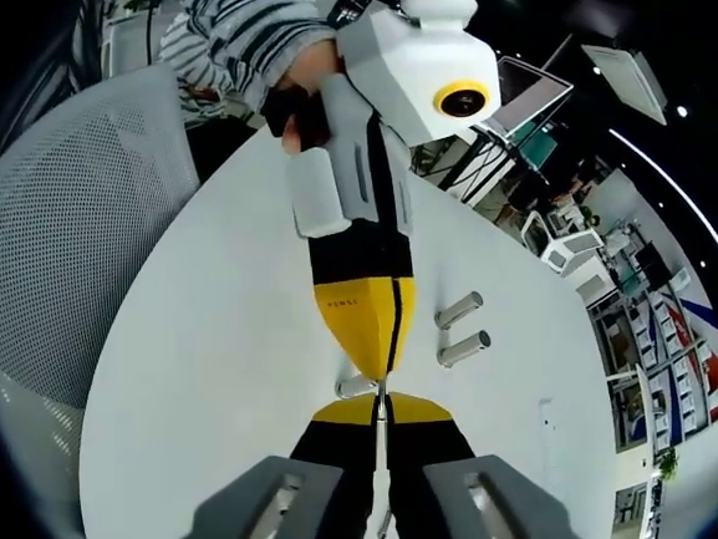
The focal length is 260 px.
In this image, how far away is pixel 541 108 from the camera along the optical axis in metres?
0.404

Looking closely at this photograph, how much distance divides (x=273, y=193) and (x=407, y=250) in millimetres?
238

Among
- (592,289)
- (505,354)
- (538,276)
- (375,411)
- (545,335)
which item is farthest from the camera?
(592,289)

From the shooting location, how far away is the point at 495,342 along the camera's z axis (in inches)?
13.81

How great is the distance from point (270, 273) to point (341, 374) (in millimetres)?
118

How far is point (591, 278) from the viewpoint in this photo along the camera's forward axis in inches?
102.02

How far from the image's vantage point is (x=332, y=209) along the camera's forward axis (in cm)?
9.0

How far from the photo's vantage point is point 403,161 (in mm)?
149

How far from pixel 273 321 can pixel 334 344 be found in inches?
2.37

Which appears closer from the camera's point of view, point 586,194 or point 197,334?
point 197,334

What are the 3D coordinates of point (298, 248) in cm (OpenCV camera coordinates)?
(-6.6, -2.3, 28.2)

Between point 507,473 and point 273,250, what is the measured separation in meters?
0.266

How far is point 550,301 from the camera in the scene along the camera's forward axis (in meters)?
0.553

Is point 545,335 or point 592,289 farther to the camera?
point 592,289

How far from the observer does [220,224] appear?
0.825 feet

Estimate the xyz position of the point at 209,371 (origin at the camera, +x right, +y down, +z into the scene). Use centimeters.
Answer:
(-11.8, 7.9, 17.2)

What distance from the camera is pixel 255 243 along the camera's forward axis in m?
0.260

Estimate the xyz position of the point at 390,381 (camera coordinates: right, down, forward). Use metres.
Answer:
(0.030, 0.110, 0.241)

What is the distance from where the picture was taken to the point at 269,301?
23.3 centimetres

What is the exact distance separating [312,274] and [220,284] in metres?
0.157

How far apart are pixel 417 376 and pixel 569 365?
48.2 cm

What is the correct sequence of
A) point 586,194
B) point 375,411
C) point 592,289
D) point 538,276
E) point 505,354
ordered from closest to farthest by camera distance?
1. point 375,411
2. point 505,354
3. point 538,276
4. point 592,289
5. point 586,194

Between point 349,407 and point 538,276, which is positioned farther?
point 538,276
